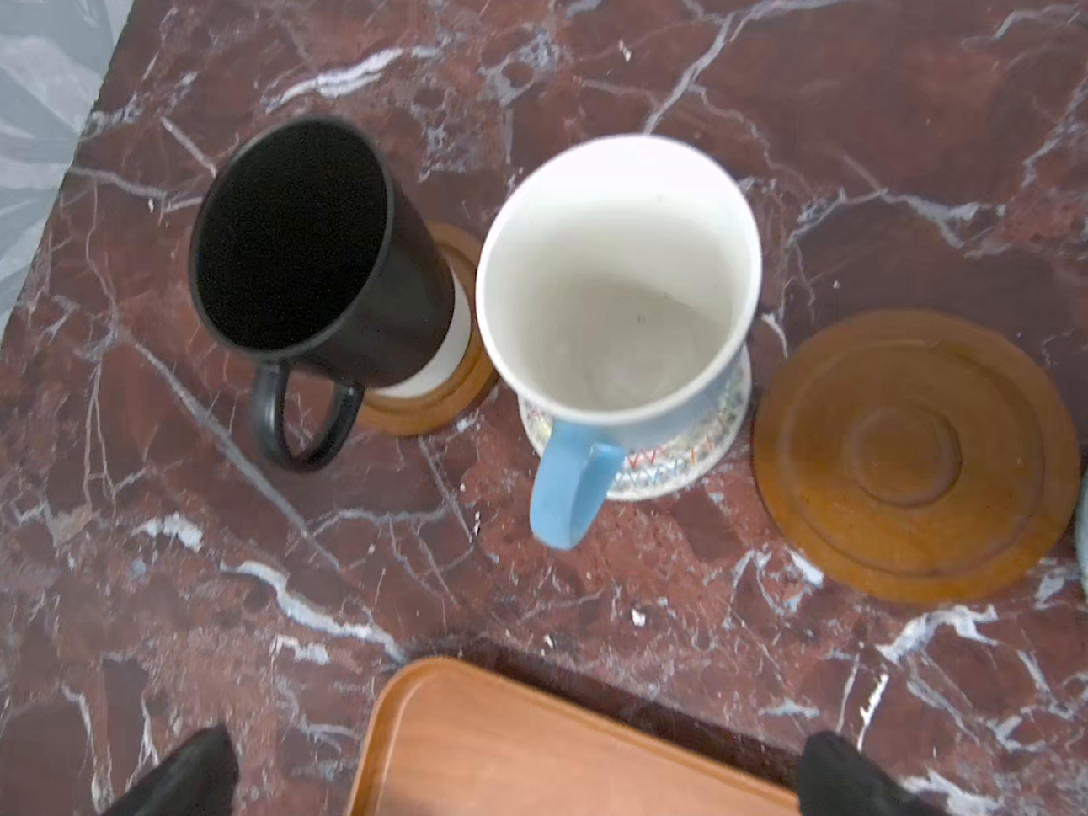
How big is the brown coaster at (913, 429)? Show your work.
True size ≈ 10.8 cm
Opposite edges: (916, 311), (916, 602)
Size in pixels = 602 − 311 = 291 px
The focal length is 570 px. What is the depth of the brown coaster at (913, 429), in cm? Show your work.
Depth = focal length × true size / size in pixels = 570 × 10.8 / 291 = 21.2 cm
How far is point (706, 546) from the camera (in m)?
0.250
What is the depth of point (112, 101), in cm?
42.5
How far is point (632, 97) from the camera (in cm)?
29.7
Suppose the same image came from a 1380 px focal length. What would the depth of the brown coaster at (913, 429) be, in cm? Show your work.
Depth = focal length × true size / size in pixels = 1380 × 10.8 / 291 = 51.2 cm
